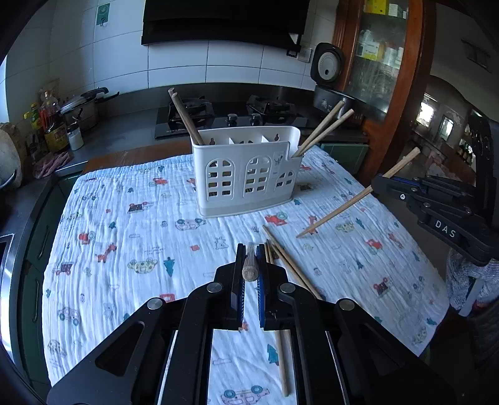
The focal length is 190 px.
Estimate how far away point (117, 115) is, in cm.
78.6
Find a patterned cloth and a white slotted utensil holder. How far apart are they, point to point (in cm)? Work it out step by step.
Patterned cloth: pixel (140, 218), depth ≈ 31.6 cm
White slotted utensil holder: pixel (246, 174), depth ≈ 30.0 cm
Gap in the image plane ≈ 21.2 cm
Depth gap = 31.6 − 30.0 = 1.6 cm
Straight-line distance = √(gap in the image plane² + depth gap²) = √(21.2² + 1.6²) = 21.3 cm
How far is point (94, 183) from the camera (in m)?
0.364
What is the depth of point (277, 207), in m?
0.377
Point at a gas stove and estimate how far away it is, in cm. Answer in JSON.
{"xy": [231, 115], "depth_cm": 73.1}
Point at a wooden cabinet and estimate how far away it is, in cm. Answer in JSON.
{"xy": [384, 78], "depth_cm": 76.6}
